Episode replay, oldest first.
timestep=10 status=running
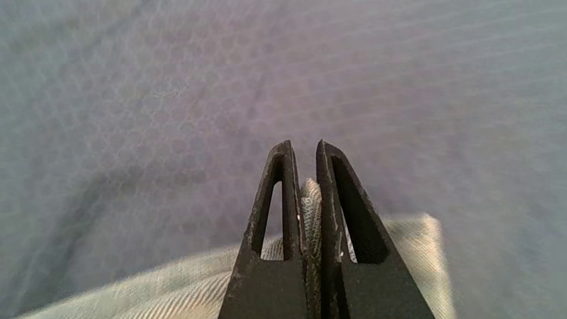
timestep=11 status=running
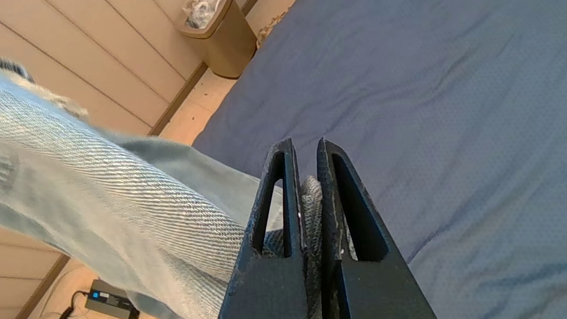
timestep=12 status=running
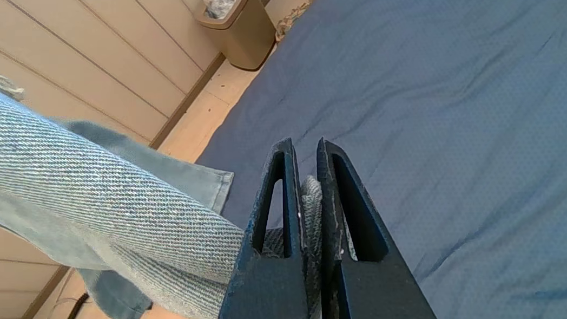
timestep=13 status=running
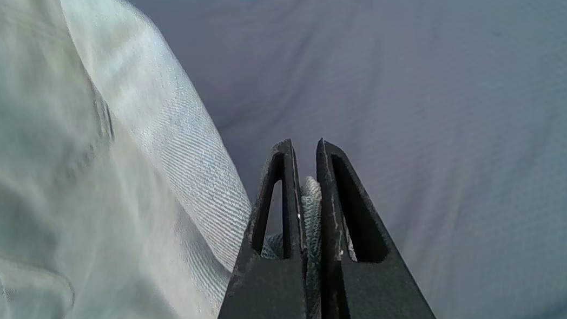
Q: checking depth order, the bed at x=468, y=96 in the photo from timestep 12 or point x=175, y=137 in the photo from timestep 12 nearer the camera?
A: the bed at x=468, y=96 in the photo from timestep 12
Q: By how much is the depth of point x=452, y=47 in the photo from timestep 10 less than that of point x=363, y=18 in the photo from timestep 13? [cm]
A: 21.8 cm
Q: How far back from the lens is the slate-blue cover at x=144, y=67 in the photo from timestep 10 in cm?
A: roughly 17.4 cm
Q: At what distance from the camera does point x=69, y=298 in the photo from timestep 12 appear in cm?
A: roughly 142.2 cm
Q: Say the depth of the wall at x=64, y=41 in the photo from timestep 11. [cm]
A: roughly 110.2 cm
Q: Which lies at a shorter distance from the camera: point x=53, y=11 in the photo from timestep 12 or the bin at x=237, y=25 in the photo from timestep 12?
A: point x=53, y=11 in the photo from timestep 12
